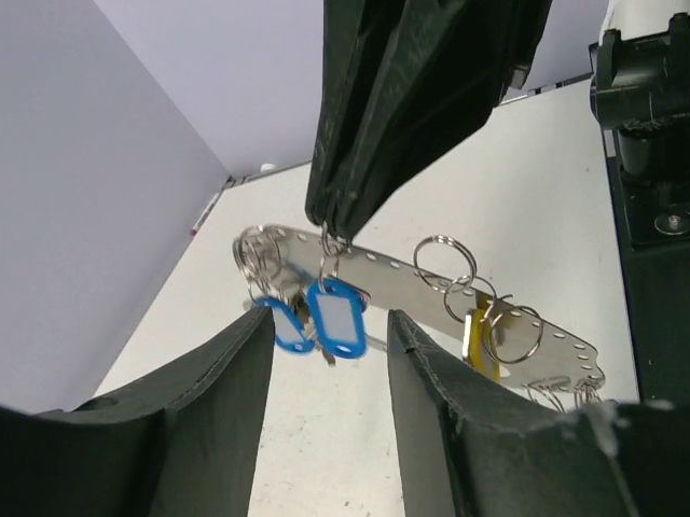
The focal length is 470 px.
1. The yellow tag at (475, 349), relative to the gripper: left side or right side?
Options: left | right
right
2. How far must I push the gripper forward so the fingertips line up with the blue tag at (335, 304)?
0.018 metres
